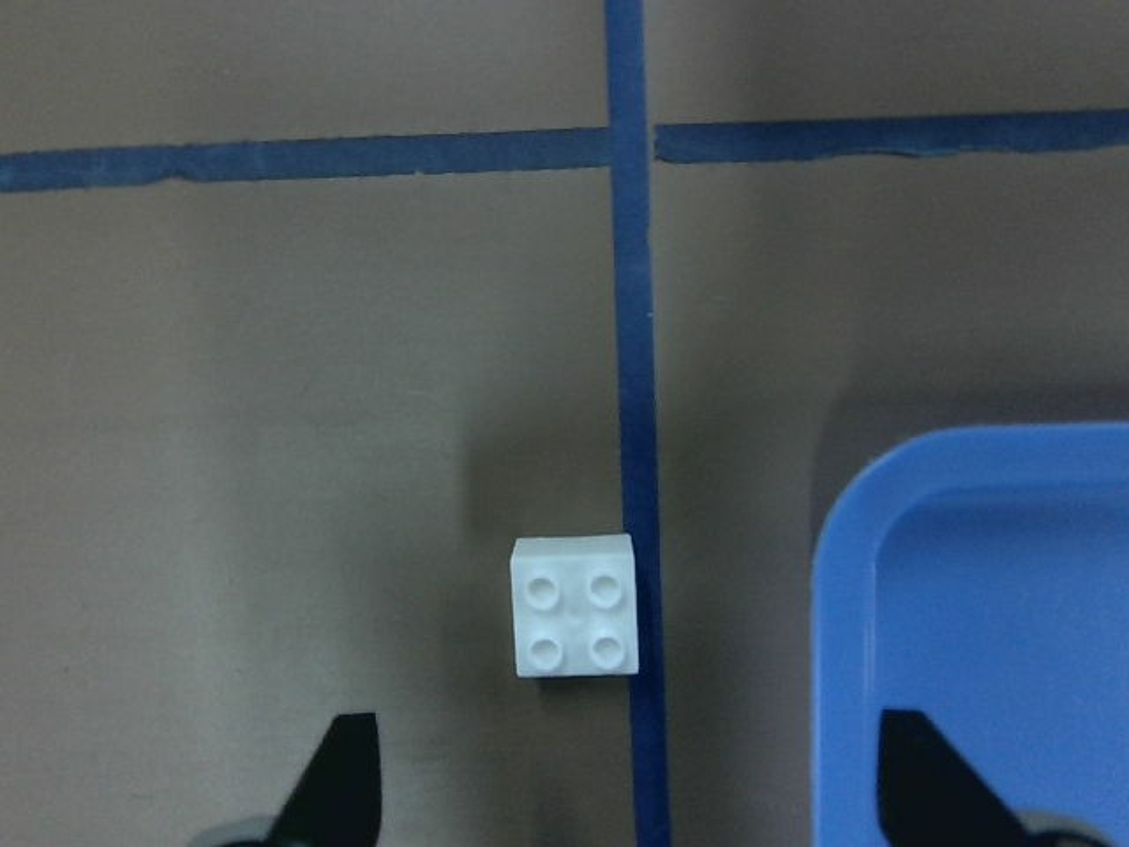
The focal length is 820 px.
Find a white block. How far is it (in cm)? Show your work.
Pixel: (574, 583)
Edges: (571, 538), (577, 674)
Size in pixels = √((577 − 571)² + (674 − 538)²) = 136 px
Physical size ≈ 3.5 cm
Depth = focal length × physical size / size in pixels = 820 × 3.5 / 136 = 21.1 cm
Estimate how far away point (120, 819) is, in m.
0.242
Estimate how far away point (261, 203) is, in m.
0.219
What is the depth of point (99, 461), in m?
0.229
